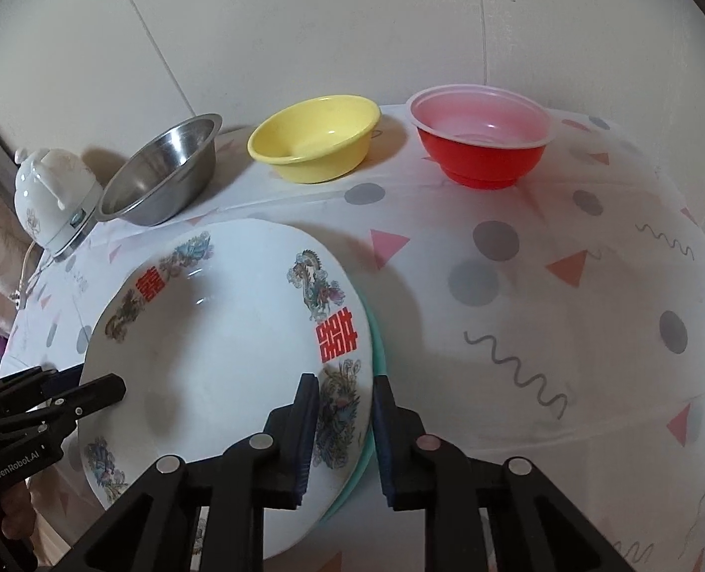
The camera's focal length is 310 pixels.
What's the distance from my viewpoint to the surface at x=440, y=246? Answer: Its depth is about 18.8 cm.
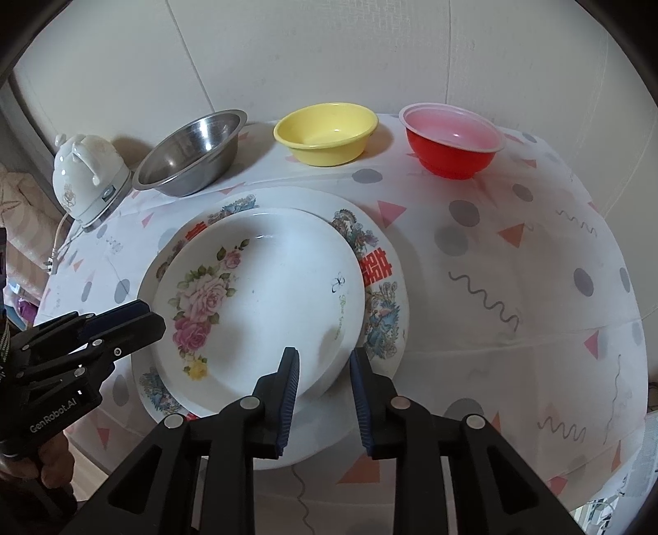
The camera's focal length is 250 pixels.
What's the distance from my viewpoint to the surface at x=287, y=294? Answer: Its depth is about 17.6 cm.
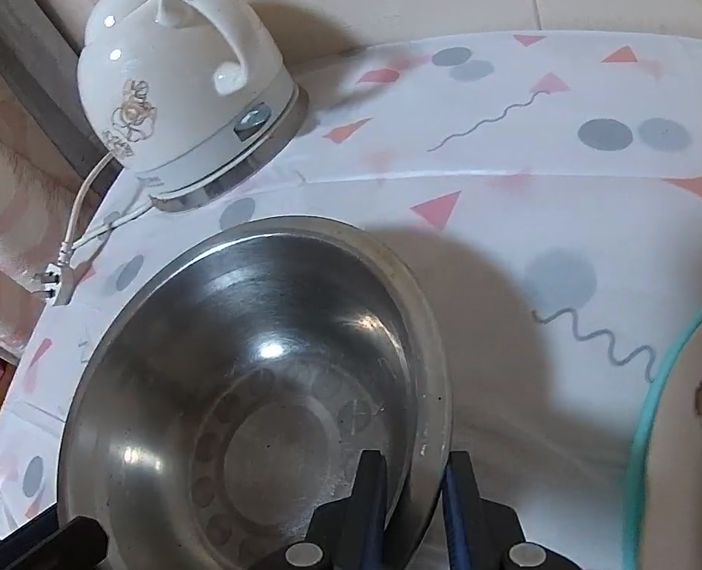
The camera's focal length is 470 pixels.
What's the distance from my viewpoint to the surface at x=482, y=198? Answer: Its depth is about 22.3 cm.
